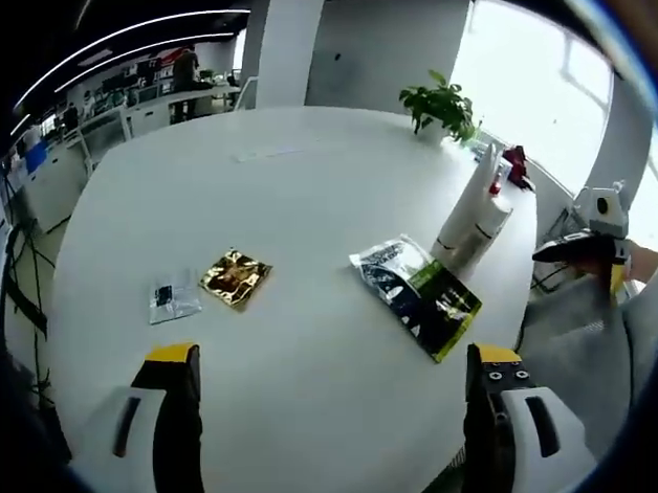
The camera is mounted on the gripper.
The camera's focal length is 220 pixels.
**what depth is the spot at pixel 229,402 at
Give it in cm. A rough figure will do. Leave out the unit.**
14

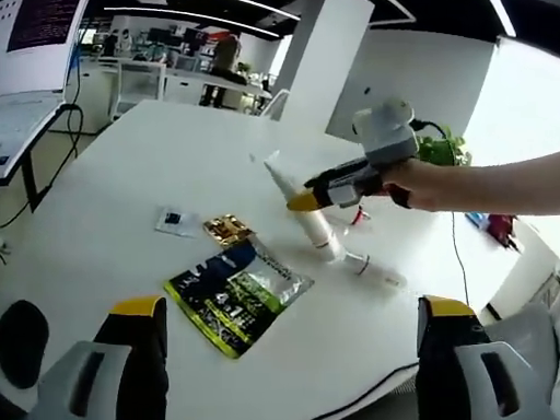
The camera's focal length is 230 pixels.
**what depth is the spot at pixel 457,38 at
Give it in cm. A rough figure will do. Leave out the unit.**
165

